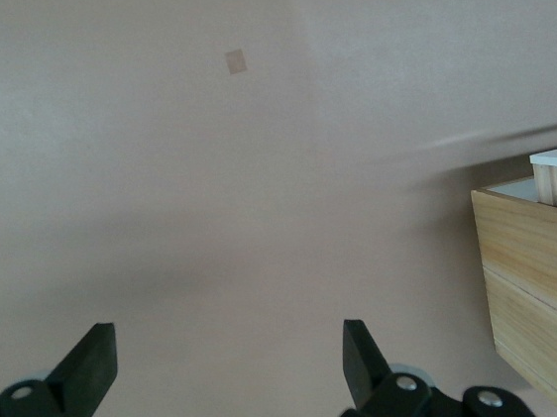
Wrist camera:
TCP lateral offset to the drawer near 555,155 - Right by 12.9 in
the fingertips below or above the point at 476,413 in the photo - Above
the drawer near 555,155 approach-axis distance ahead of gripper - 9.7 in
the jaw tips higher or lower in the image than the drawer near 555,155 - Lower
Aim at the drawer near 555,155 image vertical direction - Up
